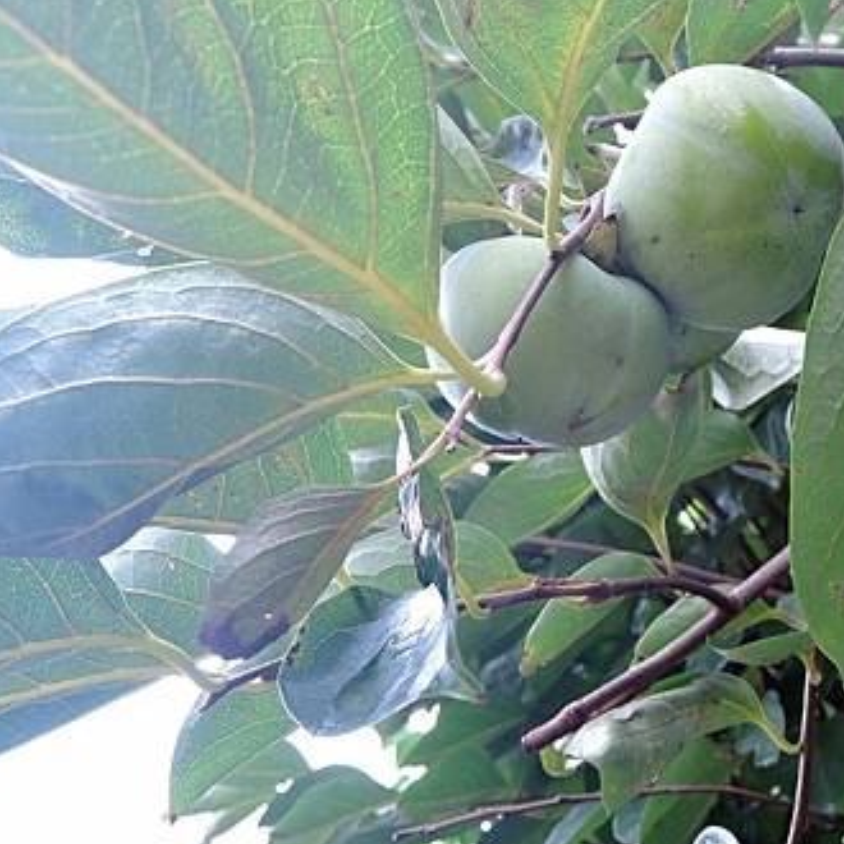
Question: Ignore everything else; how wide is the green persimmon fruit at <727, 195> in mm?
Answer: About 58 millimetres.

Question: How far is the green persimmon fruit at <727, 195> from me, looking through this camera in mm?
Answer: About 427 millimetres.

